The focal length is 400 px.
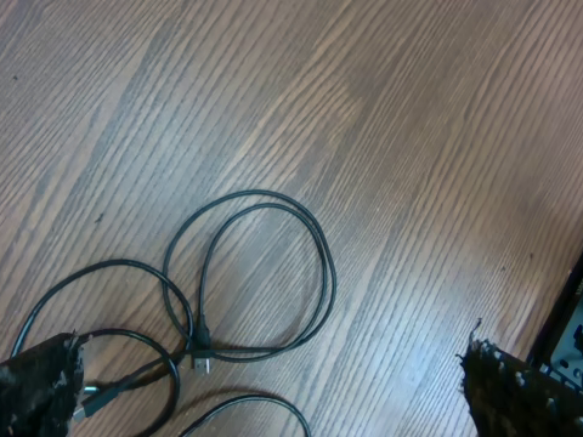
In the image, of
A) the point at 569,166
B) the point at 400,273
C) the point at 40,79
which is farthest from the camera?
the point at 569,166

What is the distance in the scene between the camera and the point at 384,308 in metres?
0.387

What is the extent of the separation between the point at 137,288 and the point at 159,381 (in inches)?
3.26

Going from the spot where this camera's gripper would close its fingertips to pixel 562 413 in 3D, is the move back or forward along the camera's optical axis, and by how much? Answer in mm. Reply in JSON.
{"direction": "back", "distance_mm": 29}

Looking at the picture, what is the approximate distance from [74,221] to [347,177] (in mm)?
247

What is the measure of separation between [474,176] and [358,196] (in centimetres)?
13.1

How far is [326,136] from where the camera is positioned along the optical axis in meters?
0.379

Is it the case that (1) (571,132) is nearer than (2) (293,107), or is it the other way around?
(2) (293,107)

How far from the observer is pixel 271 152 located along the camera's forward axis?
36.6 centimetres

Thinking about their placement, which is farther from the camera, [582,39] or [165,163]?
[582,39]

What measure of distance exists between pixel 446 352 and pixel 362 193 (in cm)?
18.2

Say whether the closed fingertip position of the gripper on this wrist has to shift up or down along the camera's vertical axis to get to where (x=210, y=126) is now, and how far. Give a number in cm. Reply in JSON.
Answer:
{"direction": "up", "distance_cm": 11.6}

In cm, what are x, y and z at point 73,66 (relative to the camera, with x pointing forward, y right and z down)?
(32.8, -18.6, -13.0)

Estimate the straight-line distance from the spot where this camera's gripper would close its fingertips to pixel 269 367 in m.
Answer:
0.282

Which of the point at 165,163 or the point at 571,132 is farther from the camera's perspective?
the point at 571,132

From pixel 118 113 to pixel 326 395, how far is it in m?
0.316

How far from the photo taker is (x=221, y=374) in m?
0.347

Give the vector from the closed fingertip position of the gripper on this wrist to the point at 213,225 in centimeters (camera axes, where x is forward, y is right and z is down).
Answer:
(25.6, -6.6, -2.8)

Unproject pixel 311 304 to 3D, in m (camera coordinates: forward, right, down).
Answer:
(0.369, 0.018, 0.080)

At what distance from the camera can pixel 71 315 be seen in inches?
12.62

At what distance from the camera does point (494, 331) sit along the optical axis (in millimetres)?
415

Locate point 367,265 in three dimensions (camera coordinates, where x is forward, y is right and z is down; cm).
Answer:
(38.4, 7.3, 4.5)

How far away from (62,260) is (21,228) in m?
0.041

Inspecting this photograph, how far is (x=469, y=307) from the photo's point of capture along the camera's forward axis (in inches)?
16.09

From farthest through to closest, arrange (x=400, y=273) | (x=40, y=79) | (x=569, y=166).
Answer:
(x=569, y=166), (x=400, y=273), (x=40, y=79)

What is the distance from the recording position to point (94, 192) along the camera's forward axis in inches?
12.92

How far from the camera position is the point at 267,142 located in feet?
1.199
